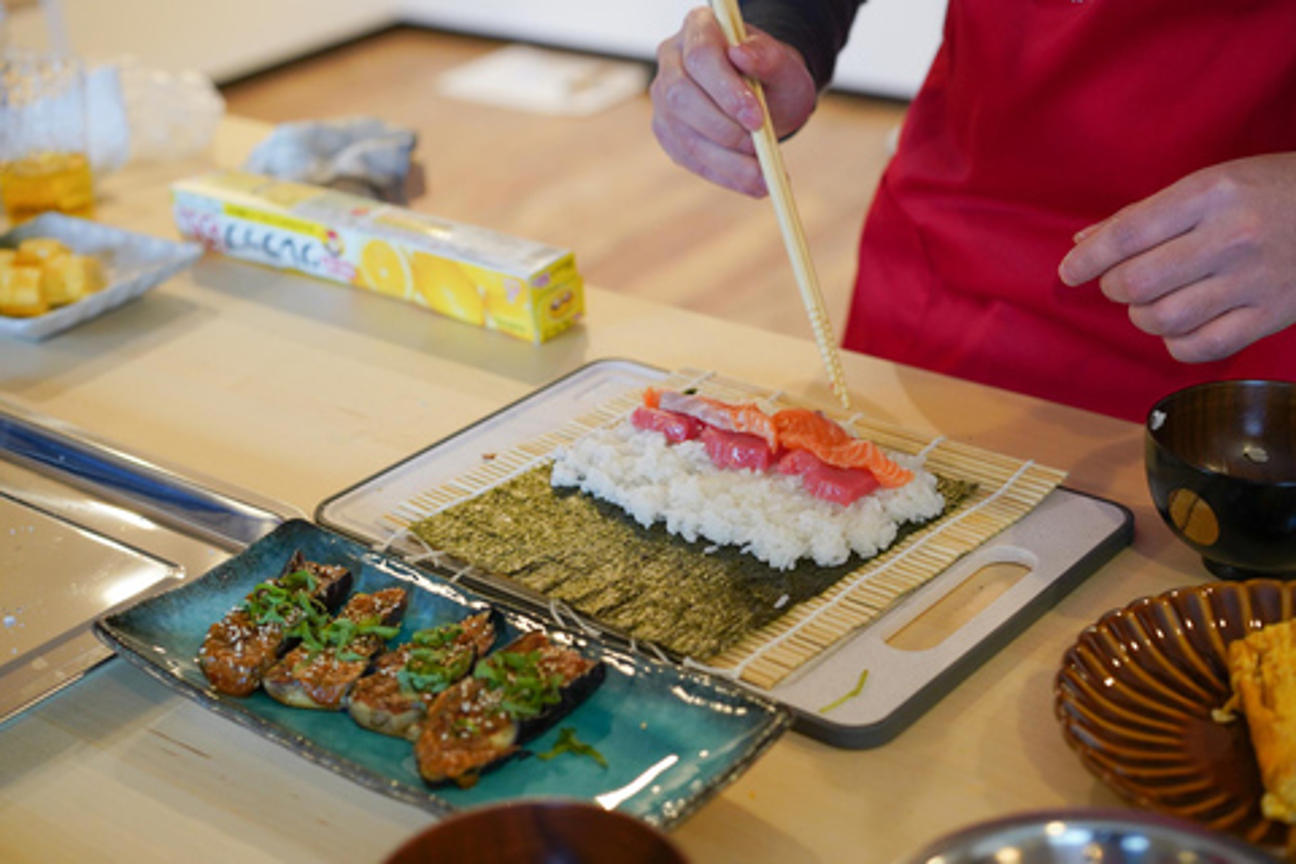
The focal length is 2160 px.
The camera sees the nori seaweed sheet at (627, 565) at a depth of 1052 mm.
Checking point (1254, 182) against the yellow and white box at (382, 252), the farther from the camera turns out to be the yellow and white box at (382, 252).
Between the sushi rice at (738, 498) and the blue ceramic plate at (619, 716), the nearer to the camera turns out to be the blue ceramic plate.
From the viewpoint of this photo, the bamboo rolling mat at (857, 587) is 1028 mm away.
From the viewpoint of this photo, point (1251, 463) is 1033 mm away.
Point (1019, 144) has a depth from the camera of 1269 mm.
Point (1146, 292) sits 1054 mm from the camera.
